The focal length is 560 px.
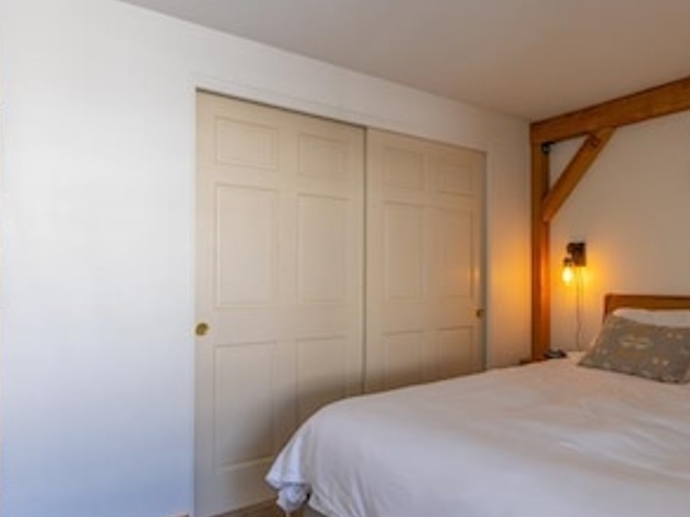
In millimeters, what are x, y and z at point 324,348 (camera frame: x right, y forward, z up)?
(-78, 3444, -560)

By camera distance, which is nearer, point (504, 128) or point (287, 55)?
point (287, 55)

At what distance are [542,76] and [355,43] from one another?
1146 millimetres

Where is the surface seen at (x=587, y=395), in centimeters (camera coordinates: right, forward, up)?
(106, 222, -60)

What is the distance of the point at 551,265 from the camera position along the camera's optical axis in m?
4.18

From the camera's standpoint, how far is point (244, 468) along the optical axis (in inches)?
123

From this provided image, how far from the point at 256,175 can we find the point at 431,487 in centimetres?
216

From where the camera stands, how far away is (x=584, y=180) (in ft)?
12.9

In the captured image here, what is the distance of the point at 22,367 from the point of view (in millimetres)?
2594

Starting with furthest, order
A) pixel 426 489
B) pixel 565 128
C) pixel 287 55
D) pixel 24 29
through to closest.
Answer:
pixel 565 128 → pixel 287 55 → pixel 24 29 → pixel 426 489

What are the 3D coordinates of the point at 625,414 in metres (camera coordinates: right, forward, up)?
(1.05, 1.86, -0.58)

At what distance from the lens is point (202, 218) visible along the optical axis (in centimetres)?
312

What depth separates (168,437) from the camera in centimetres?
287

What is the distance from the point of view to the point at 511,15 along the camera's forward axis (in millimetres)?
2655

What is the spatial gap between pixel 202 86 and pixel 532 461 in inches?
97.1

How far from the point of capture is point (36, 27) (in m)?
2.74

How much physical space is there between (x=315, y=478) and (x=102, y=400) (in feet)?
3.78

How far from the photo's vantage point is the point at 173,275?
2944 millimetres

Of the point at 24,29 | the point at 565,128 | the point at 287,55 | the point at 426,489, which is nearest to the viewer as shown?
the point at 426,489

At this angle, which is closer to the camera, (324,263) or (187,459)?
(187,459)

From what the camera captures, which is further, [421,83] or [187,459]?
[421,83]

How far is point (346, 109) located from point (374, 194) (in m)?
0.52

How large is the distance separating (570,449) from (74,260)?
7.26 ft
